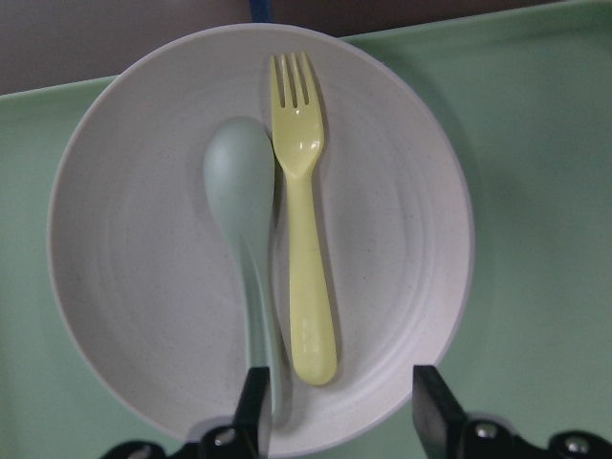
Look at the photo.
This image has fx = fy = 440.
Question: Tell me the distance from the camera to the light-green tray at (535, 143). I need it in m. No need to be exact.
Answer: 0.22m

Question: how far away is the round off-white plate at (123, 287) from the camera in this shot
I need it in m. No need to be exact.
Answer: 0.23m

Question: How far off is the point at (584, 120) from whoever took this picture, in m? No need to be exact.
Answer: 0.21m

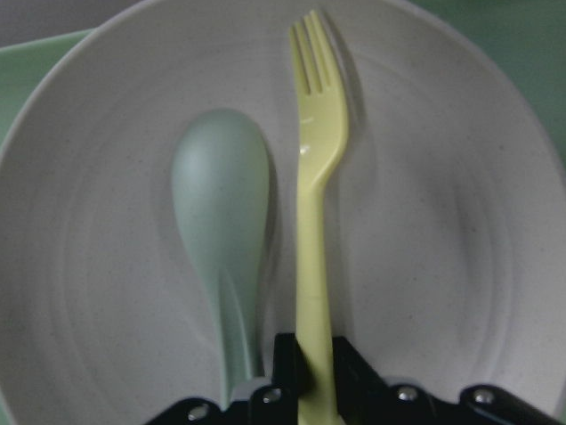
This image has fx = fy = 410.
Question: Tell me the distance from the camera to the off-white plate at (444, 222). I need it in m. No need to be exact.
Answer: 0.15m

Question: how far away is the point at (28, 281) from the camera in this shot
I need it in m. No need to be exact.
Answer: 0.15m

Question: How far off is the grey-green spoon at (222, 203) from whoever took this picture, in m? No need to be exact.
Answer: 0.15m

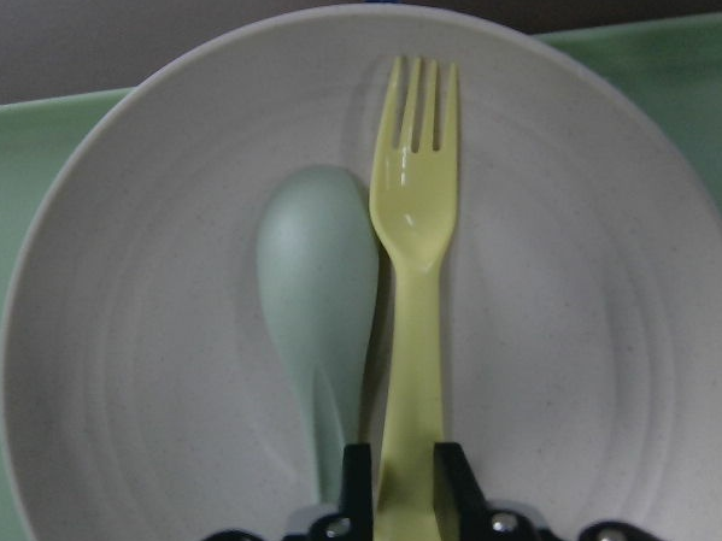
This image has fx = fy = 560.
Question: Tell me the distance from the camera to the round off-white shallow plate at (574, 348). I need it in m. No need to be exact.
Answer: 0.16m

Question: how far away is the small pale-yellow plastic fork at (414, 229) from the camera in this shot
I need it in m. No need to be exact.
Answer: 0.16m

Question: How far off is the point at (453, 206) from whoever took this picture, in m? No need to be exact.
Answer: 0.16m

